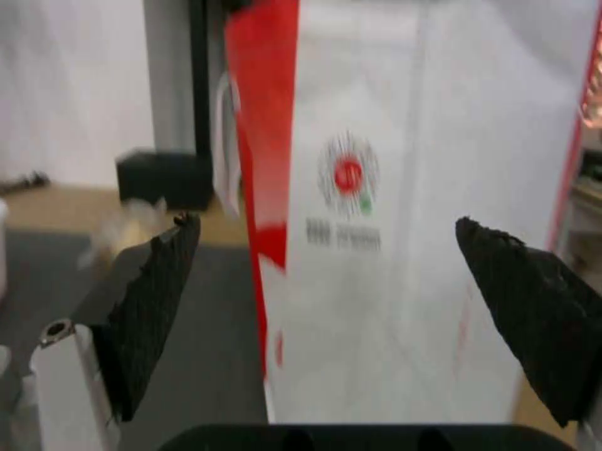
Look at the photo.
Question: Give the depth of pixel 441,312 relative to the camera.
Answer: 23.8 cm

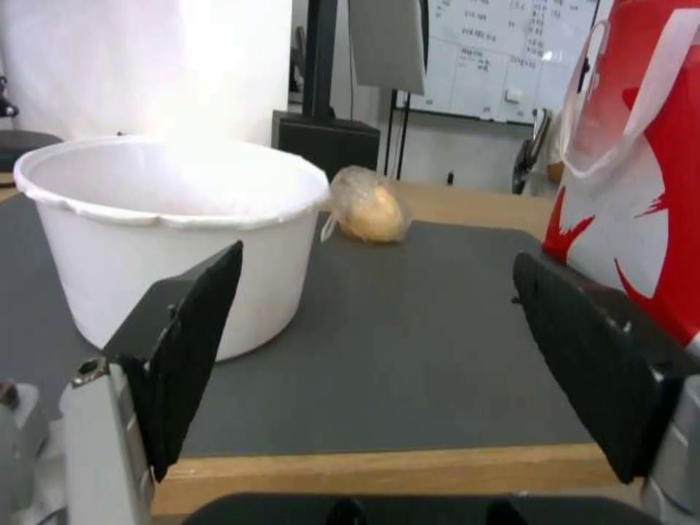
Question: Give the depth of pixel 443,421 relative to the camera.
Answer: 25.6 cm

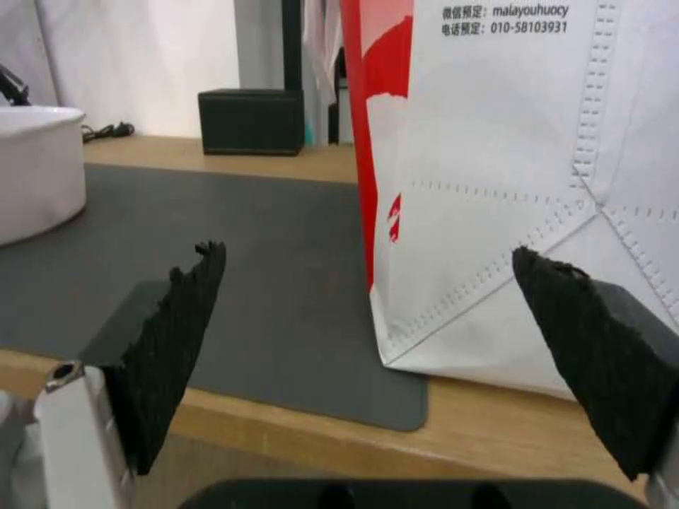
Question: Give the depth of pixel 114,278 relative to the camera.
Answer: 33.6 cm

